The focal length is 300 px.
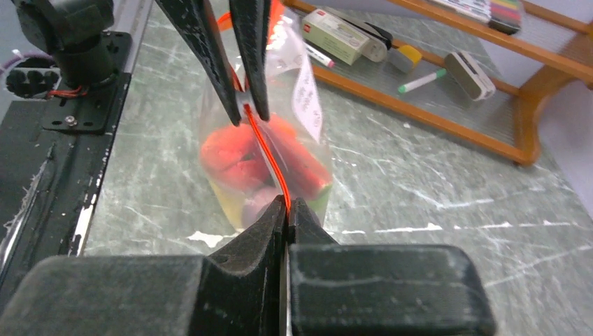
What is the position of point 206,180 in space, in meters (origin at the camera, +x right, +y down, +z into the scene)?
(-0.121, 0.018, 0.383)

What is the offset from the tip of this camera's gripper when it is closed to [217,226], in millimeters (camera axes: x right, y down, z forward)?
(-93, 52, 207)

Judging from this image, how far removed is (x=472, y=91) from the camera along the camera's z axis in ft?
1.75

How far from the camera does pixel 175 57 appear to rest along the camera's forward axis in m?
0.49

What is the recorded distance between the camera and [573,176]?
50.3 cm

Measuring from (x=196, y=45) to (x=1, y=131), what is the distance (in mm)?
392

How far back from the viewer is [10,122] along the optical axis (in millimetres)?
371

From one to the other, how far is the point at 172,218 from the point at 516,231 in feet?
1.53

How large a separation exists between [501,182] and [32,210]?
62.6 cm

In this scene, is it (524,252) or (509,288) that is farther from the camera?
(524,252)

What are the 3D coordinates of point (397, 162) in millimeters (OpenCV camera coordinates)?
(145, -7, 459)

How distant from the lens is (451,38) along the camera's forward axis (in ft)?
2.23

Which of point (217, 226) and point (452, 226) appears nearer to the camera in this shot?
point (217, 226)

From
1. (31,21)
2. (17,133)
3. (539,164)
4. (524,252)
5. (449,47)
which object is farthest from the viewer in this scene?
(449,47)

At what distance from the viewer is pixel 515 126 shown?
53.0cm

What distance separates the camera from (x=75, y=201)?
340 millimetres

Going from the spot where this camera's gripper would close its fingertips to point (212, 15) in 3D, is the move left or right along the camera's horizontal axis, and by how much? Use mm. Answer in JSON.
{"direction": "left", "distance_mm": 38}

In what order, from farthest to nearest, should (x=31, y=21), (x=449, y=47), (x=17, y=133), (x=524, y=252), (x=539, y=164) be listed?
(x=449, y=47) > (x=539, y=164) > (x=524, y=252) > (x=17, y=133) > (x=31, y=21)

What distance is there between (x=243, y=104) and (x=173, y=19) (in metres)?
0.05

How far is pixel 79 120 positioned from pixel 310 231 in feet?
1.36

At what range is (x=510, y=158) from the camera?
1.590 ft

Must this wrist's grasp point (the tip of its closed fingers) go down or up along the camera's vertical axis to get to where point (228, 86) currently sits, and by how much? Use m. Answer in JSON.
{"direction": "up", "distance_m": 0.058}

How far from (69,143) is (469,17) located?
0.55m

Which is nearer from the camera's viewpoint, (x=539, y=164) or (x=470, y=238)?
(x=470, y=238)

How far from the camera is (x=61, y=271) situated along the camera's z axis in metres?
0.03

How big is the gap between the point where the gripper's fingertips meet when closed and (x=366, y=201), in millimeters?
279

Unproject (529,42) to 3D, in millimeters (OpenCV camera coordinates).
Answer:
(335, -183, 443)
